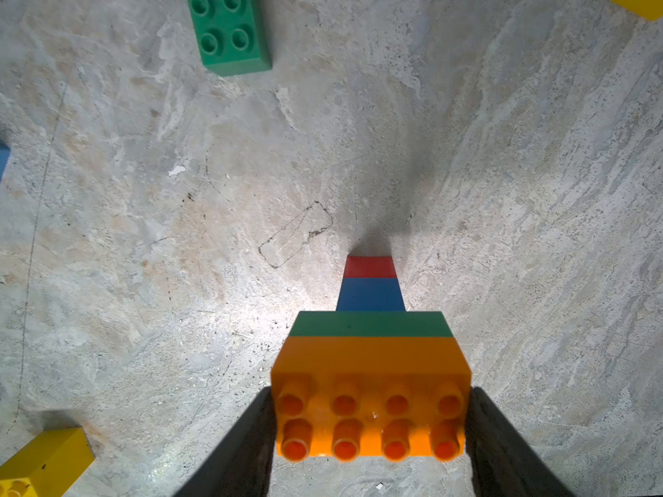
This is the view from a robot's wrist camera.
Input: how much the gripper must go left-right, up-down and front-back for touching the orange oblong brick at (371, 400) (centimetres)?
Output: Right 0.0 cm / up 0.7 cm / back 0.4 cm.
